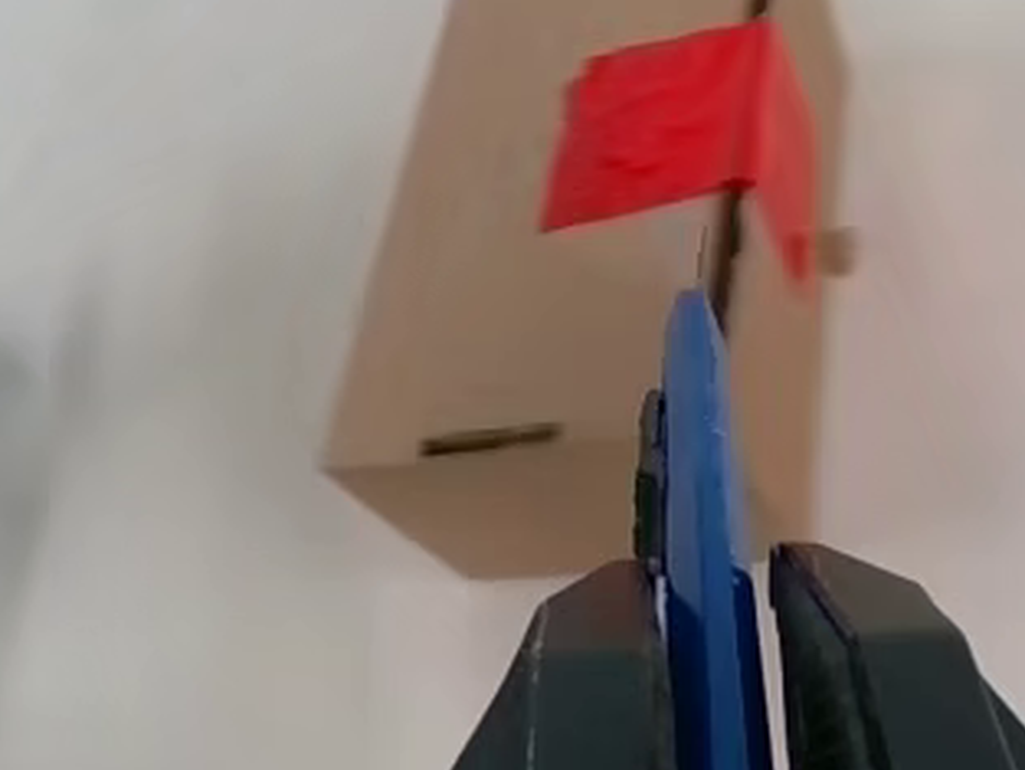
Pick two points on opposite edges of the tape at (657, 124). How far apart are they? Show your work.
Real span ≈ 5.8 cm
Edges: (565, 105), (821, 158)
Span in the image = √((821 - 565)² + (158 - 105)²) = 261 px
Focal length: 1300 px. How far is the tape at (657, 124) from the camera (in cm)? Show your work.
Depth = focal length · real span / span in the image = 1300 · 5.8 / 261 = 28.9 cm
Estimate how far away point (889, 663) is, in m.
0.073
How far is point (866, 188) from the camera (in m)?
0.320
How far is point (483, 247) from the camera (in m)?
0.277
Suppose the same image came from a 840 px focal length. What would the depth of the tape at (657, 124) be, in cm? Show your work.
Depth = focal length · real span / span in the image = 840 · 5.8 / 261 = 18.7 cm
